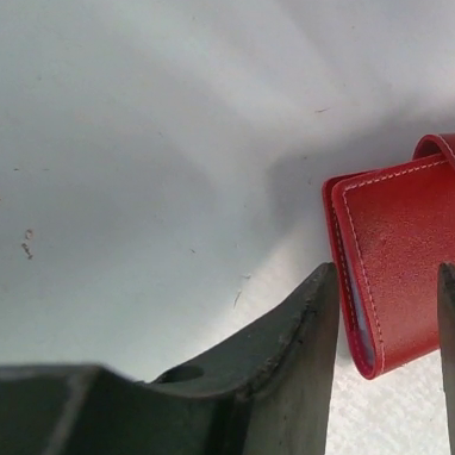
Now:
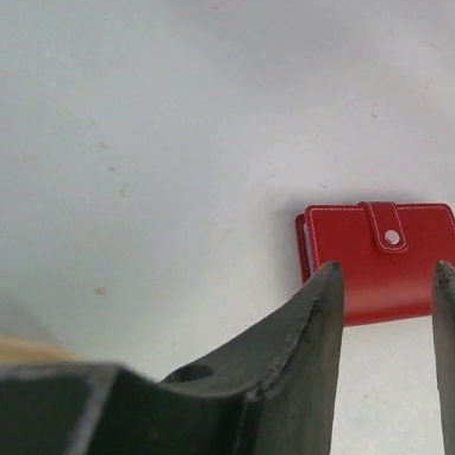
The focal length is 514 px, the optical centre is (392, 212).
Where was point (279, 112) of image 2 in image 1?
[317, 51]
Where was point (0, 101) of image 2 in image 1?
out of view
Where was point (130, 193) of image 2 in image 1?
[44, 248]
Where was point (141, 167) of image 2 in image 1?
[60, 188]
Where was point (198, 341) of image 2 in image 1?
out of view
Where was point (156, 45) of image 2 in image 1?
out of view
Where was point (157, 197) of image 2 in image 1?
[101, 248]
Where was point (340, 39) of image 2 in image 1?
out of view
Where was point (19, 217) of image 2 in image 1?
out of view
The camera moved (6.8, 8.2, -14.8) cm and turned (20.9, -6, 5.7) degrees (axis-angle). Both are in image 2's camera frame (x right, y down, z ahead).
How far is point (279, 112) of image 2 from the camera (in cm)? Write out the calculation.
In image 1: (317, 51)
Lens distortion: small
Corrected for the turn = (317, 51) rotated by (-20.9, 6, -5.7) degrees = (368, 249)
Disparity in y = 249 − 112 = 137 px
Pixels from centre = 249 − 212 = 37 px
Depth = (focal length × move down − pixels from centre × move ahead) ÷ disparity = (514 × 8.2 − 37 × (-14.8)) ÷ 137 = (4214.8 − (-547.6)) ÷ 137 = 4762.4 ÷ 137 = 34.8 cm
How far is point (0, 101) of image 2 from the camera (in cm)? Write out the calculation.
In image 1: out of view, so can't triangulate
Depth by eye ≈ 27.5 cm
